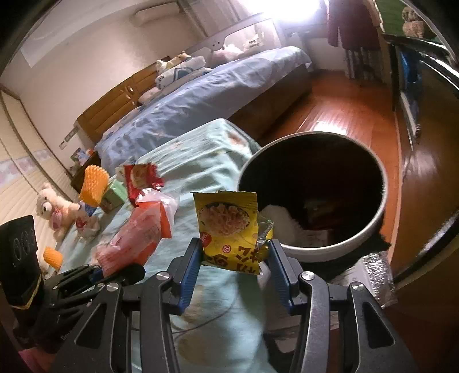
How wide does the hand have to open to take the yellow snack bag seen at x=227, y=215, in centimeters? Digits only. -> 4
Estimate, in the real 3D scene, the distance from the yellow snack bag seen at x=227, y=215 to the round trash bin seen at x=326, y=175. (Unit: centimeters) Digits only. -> 23
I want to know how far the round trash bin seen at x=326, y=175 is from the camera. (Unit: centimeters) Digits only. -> 27
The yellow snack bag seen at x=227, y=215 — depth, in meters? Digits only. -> 0.12
